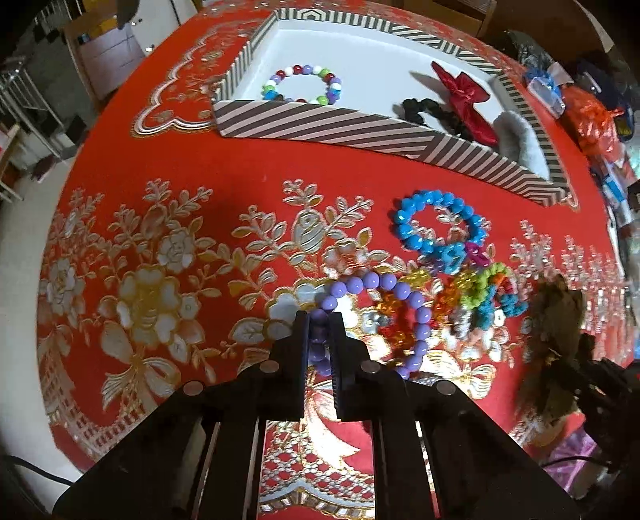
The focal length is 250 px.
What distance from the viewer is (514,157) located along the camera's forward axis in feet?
0.534

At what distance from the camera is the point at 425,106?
0.172 meters

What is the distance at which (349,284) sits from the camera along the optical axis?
0.135 metres

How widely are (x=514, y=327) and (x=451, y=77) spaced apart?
25.0cm

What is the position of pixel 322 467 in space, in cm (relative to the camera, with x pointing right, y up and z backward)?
(0.3, -12.1, -10.7)

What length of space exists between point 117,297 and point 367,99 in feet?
0.813

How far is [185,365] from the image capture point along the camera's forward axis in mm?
117

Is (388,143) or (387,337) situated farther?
(388,143)

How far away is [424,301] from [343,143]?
0.118 m

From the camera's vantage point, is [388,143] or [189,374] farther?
[388,143]

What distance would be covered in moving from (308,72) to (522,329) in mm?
290

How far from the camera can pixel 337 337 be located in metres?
0.102

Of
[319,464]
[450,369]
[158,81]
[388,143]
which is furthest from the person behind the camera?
[158,81]

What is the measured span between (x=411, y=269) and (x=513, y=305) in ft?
0.301

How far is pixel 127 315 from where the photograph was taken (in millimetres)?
119

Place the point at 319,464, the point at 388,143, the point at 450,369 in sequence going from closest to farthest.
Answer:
the point at 319,464 < the point at 450,369 < the point at 388,143

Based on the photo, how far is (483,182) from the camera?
0.561ft

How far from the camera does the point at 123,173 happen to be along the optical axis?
0.144 m

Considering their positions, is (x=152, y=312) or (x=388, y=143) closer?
(x=152, y=312)

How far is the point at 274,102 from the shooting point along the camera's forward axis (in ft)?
0.404

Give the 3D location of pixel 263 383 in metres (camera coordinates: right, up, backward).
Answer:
(-0.018, -0.040, -0.073)

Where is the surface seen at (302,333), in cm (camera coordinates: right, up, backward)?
(-0.6, -3.1, -10.2)

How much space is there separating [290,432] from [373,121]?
0.619 feet
